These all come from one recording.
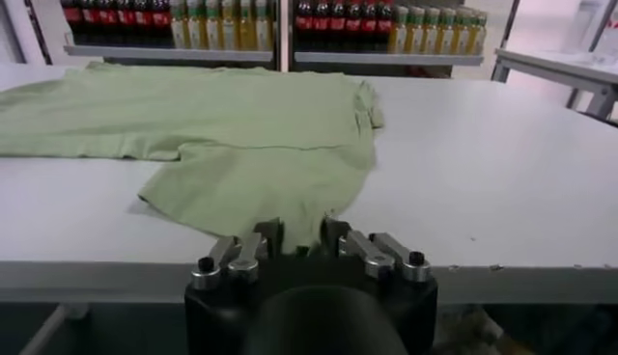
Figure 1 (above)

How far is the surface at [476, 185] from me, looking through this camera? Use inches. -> 13 inches.
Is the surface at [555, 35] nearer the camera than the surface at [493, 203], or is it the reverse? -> The surface at [493, 203].
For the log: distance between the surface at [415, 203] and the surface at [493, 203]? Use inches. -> 3 inches.
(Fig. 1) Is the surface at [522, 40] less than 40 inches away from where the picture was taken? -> No.
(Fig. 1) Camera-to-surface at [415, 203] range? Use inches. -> 12 inches.
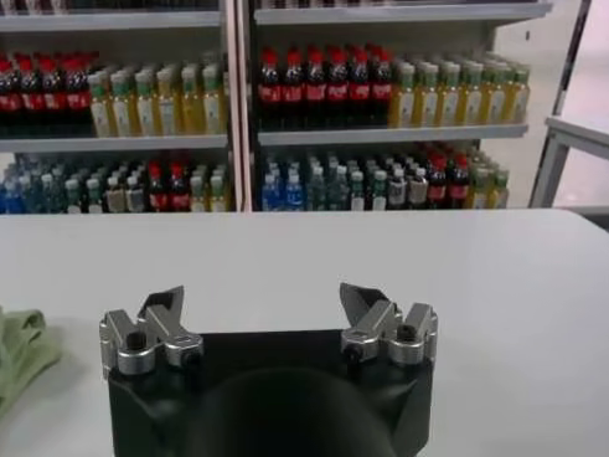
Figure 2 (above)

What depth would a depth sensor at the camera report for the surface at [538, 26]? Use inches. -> 54 inches.
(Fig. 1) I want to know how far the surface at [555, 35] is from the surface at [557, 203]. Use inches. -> 94 inches.
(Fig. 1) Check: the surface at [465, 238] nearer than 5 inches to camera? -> No.
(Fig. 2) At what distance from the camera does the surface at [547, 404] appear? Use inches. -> 11 inches.
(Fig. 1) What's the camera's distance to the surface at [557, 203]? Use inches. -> 12 inches.
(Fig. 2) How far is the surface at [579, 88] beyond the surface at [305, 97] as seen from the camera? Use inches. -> 28 inches.
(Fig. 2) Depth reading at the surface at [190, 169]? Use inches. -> 57 inches.
